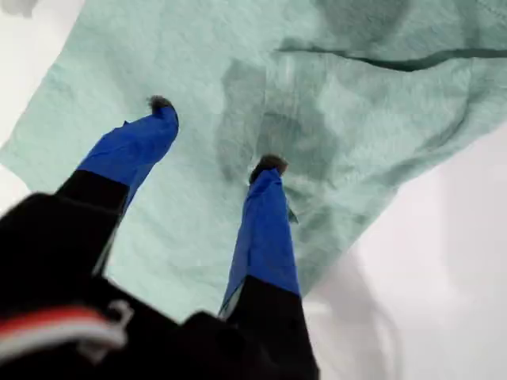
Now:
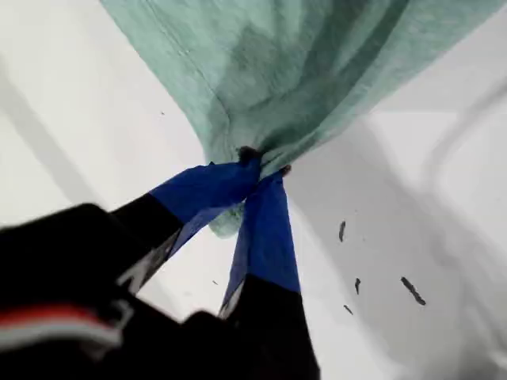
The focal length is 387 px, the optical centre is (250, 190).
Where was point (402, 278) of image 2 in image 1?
out of view
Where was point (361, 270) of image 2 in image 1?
out of view
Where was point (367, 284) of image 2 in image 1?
out of view
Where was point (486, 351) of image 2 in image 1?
out of view
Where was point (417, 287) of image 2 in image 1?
out of view
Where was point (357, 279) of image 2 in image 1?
out of view
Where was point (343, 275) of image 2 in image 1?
out of view
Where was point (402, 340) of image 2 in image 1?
out of view
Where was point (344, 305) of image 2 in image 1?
out of view
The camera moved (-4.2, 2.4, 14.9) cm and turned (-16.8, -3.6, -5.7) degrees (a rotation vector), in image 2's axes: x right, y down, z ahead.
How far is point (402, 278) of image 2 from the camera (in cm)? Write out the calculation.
Match in image 1: out of view, so can't triangulate
Estimated depth ≈ 17.0 cm
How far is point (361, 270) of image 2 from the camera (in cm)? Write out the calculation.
Match in image 1: out of view, so can't triangulate
Estimated depth ≈ 17.9 cm
